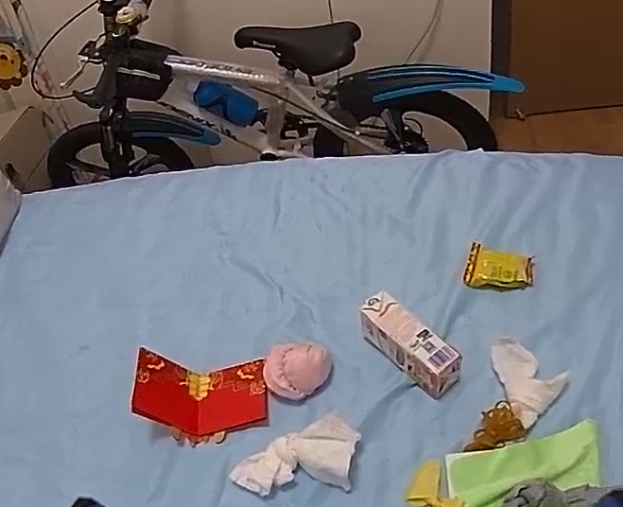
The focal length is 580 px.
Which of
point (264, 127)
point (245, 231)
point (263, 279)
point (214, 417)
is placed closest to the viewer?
point (214, 417)

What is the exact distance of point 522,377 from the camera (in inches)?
22.44

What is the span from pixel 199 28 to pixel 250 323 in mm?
981

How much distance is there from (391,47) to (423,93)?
0.330 m

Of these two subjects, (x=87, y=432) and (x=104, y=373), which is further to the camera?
(x=104, y=373)

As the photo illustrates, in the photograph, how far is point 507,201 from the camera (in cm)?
80.9

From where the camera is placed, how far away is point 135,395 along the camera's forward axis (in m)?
0.578

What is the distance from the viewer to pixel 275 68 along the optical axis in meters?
1.312

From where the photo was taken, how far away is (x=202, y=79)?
1246 mm

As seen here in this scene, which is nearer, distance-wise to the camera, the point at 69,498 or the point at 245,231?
the point at 69,498

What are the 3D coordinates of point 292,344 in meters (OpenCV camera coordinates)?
(-0.021, 0.098, 0.625)

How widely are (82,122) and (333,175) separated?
1.001 metres

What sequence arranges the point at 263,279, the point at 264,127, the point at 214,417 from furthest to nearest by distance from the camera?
the point at 264,127 → the point at 263,279 → the point at 214,417

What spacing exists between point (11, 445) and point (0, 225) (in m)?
0.457

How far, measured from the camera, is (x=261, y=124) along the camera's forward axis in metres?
1.355

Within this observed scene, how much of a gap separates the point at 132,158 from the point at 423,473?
1153 millimetres

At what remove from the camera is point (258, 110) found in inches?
51.79

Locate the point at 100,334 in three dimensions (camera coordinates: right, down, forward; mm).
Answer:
(-283, 101, 740)

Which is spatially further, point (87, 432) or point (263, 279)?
point (263, 279)

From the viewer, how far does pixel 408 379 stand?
0.613m

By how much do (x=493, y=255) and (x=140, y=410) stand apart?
45.1 centimetres

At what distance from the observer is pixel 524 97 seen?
1.851 metres

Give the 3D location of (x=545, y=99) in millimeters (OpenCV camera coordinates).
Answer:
(794, -554, 1861)
